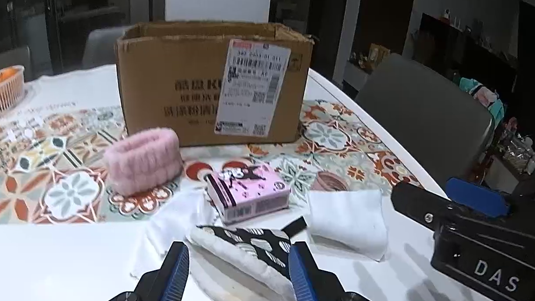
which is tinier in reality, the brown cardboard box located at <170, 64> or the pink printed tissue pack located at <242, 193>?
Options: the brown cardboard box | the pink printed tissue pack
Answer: the pink printed tissue pack
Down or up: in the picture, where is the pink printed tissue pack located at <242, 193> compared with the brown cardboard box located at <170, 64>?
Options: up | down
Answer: down
